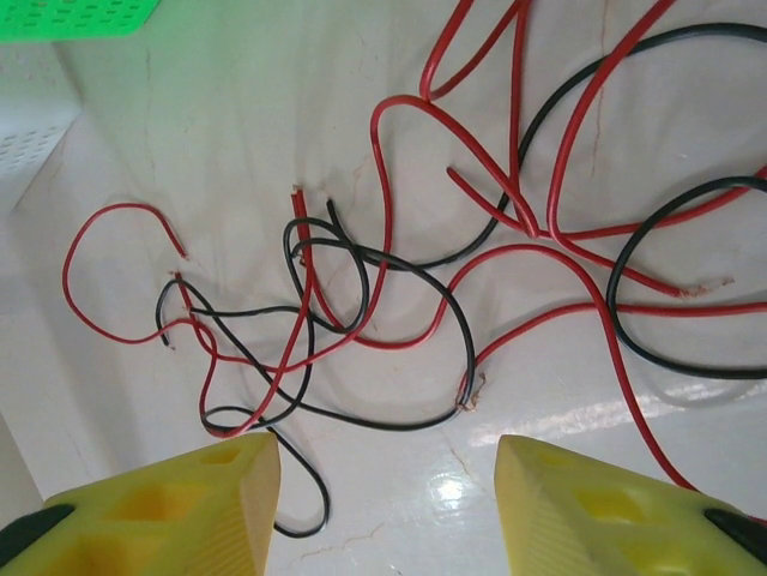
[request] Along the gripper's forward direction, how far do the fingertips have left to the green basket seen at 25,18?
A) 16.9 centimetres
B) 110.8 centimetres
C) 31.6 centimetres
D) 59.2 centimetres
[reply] A) 16.9 centimetres
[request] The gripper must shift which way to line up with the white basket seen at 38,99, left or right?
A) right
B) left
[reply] B) left
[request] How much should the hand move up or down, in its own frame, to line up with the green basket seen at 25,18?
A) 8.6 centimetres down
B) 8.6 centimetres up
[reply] B) 8.6 centimetres up
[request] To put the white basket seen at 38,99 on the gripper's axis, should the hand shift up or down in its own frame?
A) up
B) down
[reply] A) up
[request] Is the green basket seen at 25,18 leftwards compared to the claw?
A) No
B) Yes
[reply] B) Yes
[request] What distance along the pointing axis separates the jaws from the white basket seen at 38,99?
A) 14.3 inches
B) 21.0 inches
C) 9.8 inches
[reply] C) 9.8 inches
